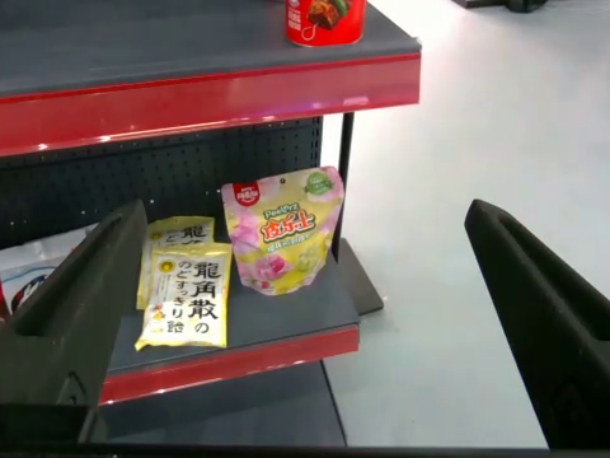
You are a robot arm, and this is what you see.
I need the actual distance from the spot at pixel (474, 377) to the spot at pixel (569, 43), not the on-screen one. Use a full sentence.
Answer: Measured in 3D, the distance from the spot at pixel (474, 377) to the spot at pixel (569, 43) is 214.7 cm.
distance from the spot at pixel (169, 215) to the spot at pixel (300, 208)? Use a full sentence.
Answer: The segment joining the spot at pixel (169, 215) and the spot at pixel (300, 208) has a length of 30.9 cm.
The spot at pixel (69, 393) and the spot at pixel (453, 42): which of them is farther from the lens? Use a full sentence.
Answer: Depth comparison of the spot at pixel (69, 393) and the spot at pixel (453, 42): the farther is the spot at pixel (453, 42).
